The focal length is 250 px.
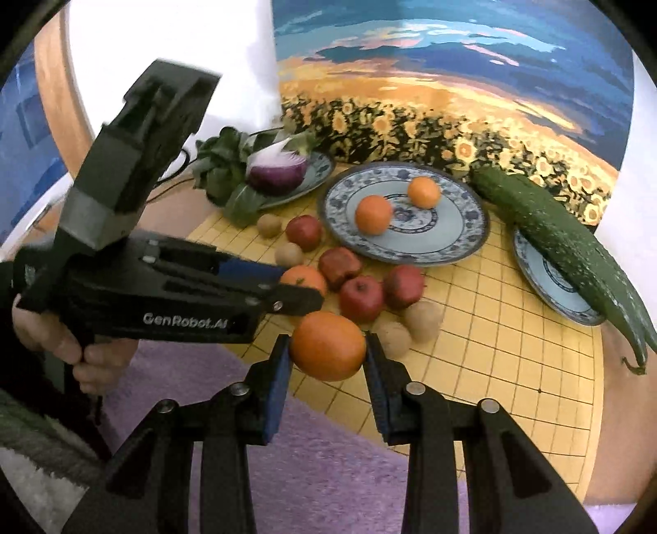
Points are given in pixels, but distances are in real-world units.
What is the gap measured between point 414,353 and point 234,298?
123 mm

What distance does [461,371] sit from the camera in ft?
0.477

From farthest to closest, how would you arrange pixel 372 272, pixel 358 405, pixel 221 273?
pixel 372 272, pixel 221 273, pixel 358 405

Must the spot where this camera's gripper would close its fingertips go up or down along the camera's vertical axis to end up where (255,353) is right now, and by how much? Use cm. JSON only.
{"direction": "down", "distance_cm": 2.0}

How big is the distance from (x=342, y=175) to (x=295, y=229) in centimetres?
11.4

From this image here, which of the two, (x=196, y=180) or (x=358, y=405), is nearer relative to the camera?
(x=358, y=405)

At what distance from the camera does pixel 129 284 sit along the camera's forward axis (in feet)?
0.228

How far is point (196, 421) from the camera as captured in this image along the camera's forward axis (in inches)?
2.50

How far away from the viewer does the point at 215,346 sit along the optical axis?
0.168 m

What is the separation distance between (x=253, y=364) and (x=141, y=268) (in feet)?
0.202

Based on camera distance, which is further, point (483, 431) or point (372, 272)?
point (372, 272)

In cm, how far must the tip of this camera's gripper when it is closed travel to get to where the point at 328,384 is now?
4.1

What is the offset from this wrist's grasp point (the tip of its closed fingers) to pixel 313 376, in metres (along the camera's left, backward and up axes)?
(0.008, 0.022, -0.009)

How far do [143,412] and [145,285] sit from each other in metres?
0.137

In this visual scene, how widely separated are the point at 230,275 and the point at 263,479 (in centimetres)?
13.6

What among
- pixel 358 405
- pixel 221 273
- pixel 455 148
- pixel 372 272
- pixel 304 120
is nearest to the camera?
pixel 358 405

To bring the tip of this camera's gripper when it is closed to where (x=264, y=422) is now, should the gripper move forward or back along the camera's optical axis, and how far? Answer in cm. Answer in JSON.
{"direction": "back", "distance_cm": 6.2}

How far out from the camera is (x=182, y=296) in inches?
3.20

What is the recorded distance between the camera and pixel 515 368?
13.8cm

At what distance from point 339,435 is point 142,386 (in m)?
0.156

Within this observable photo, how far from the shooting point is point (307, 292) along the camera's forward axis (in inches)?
6.12

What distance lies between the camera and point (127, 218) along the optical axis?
7.5 cm

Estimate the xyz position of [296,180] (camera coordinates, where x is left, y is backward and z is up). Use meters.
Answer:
(0.035, -0.255, 0.100)

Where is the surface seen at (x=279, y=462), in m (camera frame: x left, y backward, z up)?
(0.029, -0.115, -0.108)

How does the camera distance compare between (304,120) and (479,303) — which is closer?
(479,303)

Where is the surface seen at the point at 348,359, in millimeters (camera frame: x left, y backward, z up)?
(-8, -102, -35)

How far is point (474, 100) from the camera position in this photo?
0.658 ft
